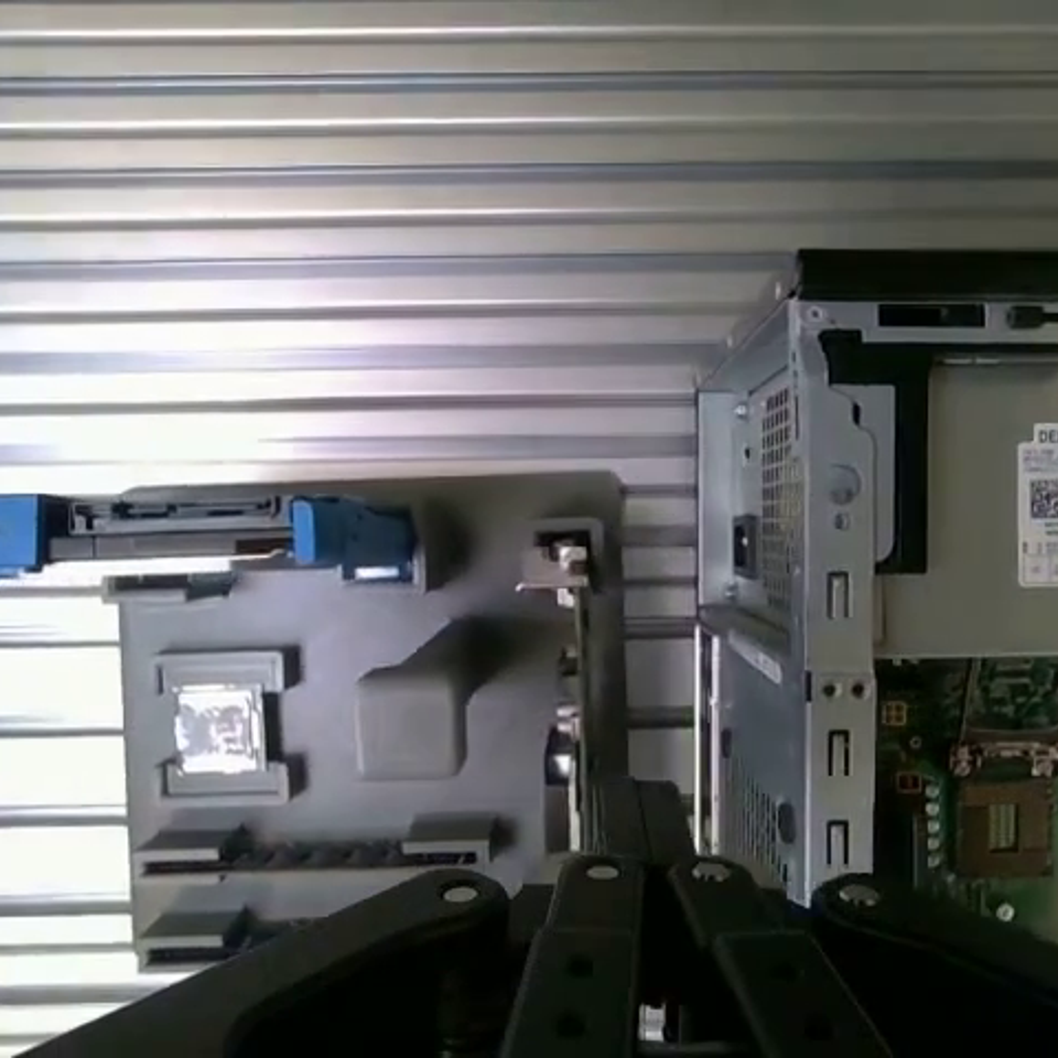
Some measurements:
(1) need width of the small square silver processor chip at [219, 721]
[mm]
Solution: 36 millimeters
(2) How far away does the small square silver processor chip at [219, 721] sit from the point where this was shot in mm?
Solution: 358 millimeters
